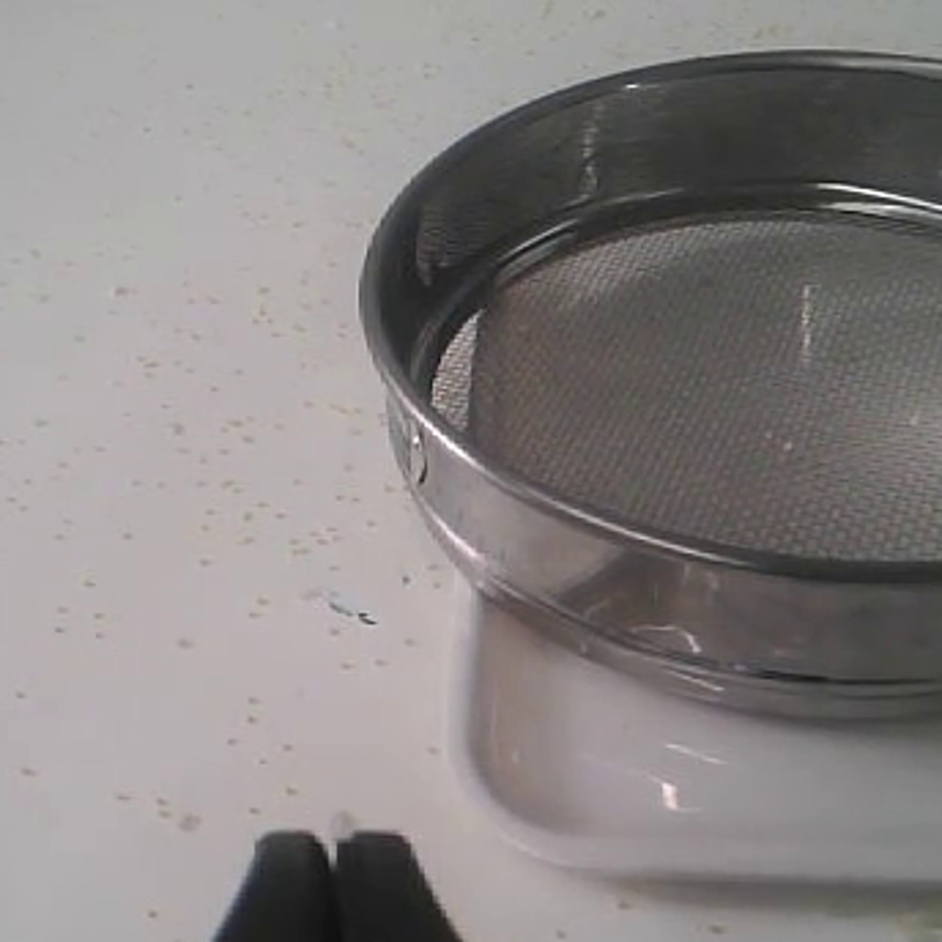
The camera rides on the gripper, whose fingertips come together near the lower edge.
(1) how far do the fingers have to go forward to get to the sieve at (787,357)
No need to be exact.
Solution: That'd be 0.24 metres.
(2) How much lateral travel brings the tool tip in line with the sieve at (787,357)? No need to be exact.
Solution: Approximately 0.12 metres to the right.
